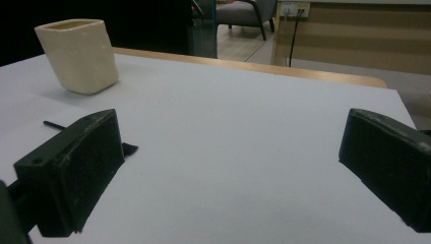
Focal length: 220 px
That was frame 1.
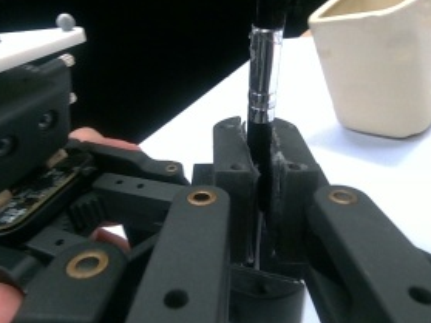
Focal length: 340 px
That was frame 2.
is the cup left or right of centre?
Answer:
Right.
